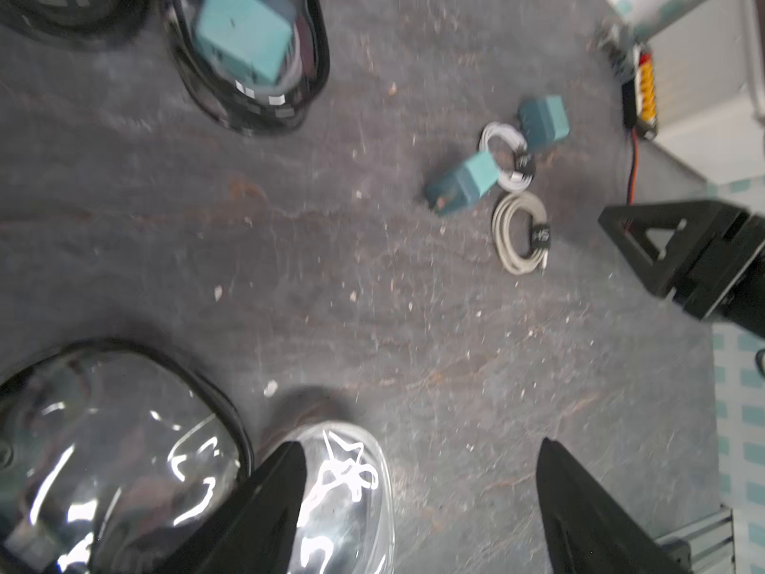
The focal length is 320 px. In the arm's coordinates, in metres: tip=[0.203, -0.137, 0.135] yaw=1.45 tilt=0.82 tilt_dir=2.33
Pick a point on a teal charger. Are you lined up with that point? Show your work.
Teal charger: pixel (458, 190)
Going straight down, the gripper lands at: (301, 388)
Error right in the picture ≈ 0.096 m
Error up in the picture ≈ 0.129 m
Picture right, in the arm's axes = (cos(yaw), sin(yaw)) = (cos(1.45), sin(1.45)) = (0.121, 0.993)
Picture up, in the arm's axes = (-sin(yaw), cos(yaw)) = (-0.993, 0.121)
Move = error right × picture right + error up × picture up = 0.096 × (0.121, 0.993) + 0.129 × (-0.993, 0.121) = (-0.116, 0.111) m
Target = tip + move = (0.203, -0.137) + (-0.116, 0.111) = (0.087, -0.026) m
Distance to move = √((-0.116)² + 0.111²) = 0.161 m
Lined up (within 0.02 m)? 0.161 ≥ 0.02, so no
